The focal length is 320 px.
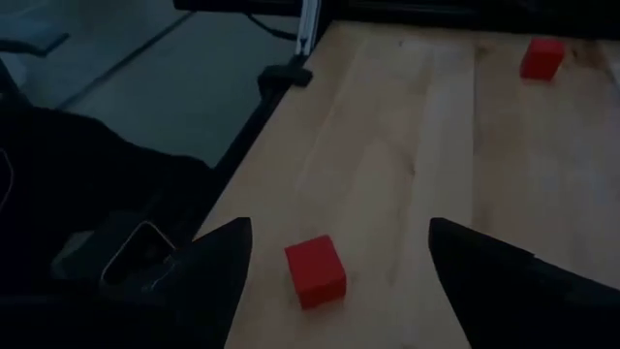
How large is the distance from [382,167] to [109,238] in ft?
0.67

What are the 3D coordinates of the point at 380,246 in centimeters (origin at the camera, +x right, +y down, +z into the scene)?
(4.8, 5.0, 22.5)

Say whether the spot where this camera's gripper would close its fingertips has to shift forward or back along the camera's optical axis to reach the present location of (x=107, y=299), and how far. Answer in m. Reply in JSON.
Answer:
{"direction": "back", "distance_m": 0.065}

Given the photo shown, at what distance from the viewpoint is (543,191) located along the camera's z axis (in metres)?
0.24

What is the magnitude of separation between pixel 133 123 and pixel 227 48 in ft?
0.56

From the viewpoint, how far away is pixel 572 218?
0.745 ft

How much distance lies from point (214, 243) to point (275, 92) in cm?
30.0

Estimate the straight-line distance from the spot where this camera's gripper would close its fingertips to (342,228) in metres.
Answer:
0.13

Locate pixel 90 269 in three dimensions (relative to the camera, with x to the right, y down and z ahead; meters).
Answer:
(-0.119, 0.050, 0.167)

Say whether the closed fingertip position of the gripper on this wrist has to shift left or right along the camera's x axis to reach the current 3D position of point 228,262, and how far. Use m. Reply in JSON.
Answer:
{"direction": "left", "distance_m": 0.033}

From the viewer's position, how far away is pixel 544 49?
322mm

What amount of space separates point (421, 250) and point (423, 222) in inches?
0.93

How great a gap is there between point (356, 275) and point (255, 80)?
26.3 centimetres

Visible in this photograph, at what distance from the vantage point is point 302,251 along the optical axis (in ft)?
0.64

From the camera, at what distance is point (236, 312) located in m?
0.20

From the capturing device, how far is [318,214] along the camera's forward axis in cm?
24.6

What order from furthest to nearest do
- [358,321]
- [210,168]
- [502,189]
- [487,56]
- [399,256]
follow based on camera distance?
[487,56]
[210,168]
[502,189]
[399,256]
[358,321]

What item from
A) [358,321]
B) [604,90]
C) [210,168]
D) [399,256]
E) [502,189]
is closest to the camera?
[358,321]

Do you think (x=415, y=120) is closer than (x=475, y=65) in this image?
Yes

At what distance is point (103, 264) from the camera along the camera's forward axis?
0.17 meters

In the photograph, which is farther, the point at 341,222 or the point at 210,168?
the point at 210,168

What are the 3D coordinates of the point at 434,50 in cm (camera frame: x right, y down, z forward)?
(15.4, -15.8, 39.6)

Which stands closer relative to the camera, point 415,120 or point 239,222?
point 239,222

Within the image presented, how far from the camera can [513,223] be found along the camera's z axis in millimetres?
228

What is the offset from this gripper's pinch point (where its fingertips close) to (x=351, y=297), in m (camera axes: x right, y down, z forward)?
(0.014, 0.060, 0.094)

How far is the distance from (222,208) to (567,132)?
1.030 ft

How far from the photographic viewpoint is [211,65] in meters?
0.41
